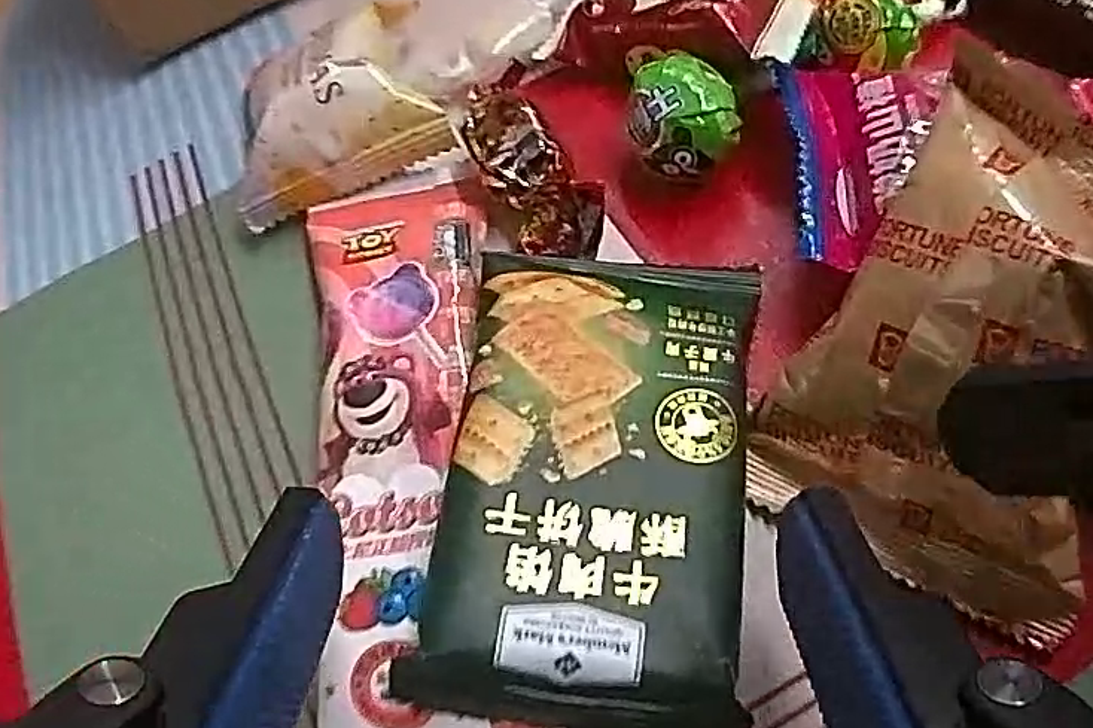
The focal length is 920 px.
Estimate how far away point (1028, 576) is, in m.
0.12
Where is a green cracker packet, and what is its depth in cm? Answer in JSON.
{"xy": [593, 505], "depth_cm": 13.7}
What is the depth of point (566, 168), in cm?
18.5
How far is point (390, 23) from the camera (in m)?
0.22
